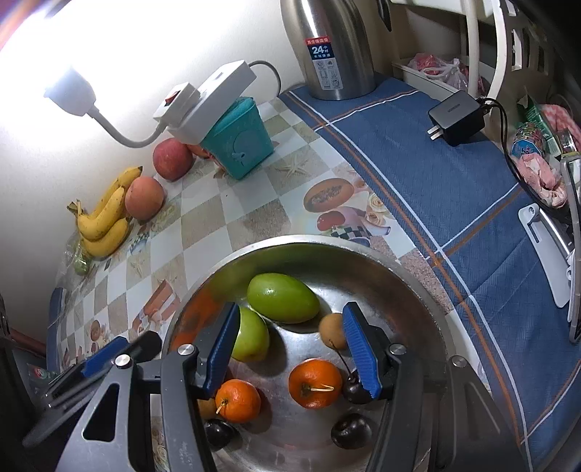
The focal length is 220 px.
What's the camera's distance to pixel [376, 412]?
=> around 12cm
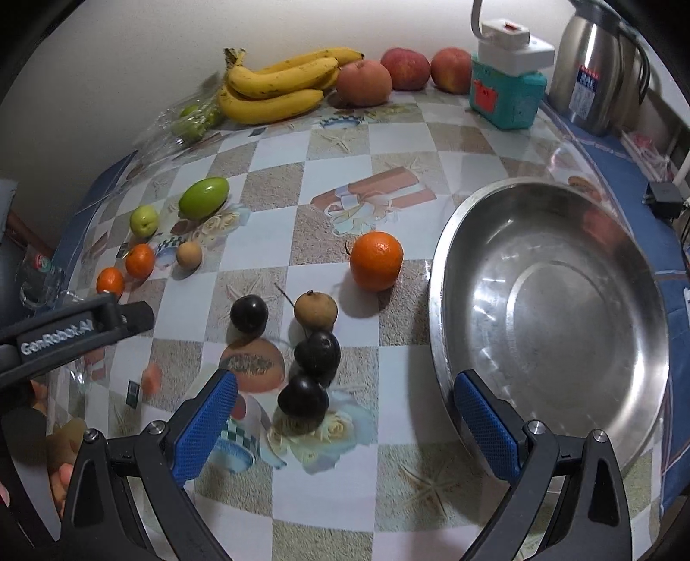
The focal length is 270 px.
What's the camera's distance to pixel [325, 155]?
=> around 24cm
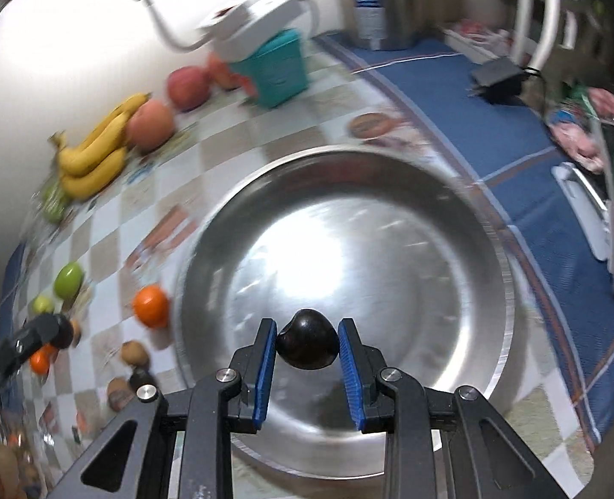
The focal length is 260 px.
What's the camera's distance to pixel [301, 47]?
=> around 23cm
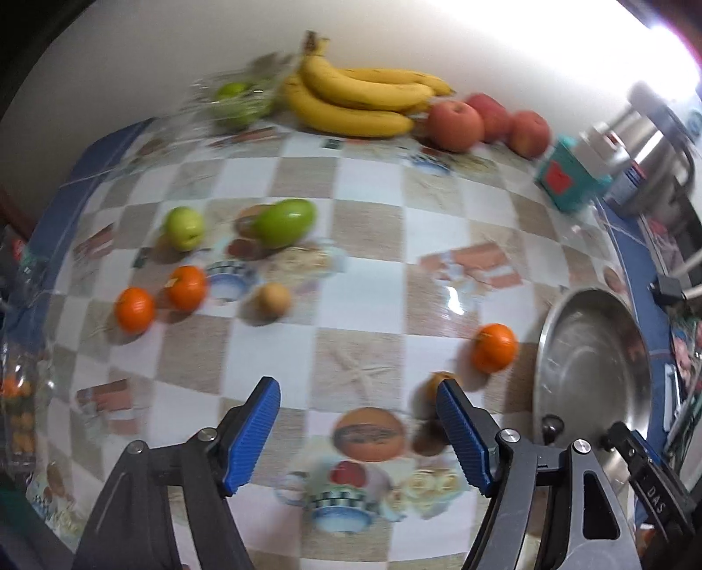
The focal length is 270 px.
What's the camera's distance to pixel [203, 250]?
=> around 21cm
